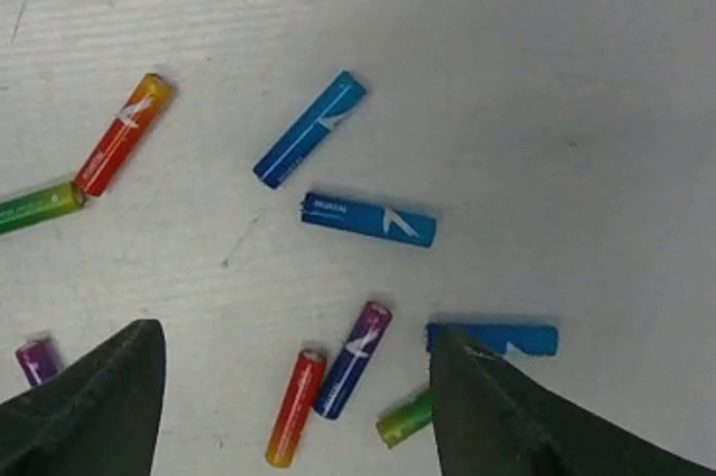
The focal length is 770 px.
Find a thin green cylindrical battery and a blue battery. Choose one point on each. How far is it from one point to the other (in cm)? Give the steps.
Thin green cylindrical battery: at (28, 209), depth ~ 24.5 cm
Blue battery: at (341, 97), depth ~ 23.3 cm
Difference in the image plane ~ 10.6 cm
Depth difference = 24.5 - 23.3 = 1.2 cm
Total distance = sqrt(difference in the image plane**2 + depth difference**2) = sqrt(10.6**2 + 1.2**2) = 10.7 cm
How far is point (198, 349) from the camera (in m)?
0.266
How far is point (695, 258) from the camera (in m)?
0.249
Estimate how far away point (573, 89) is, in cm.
23.6
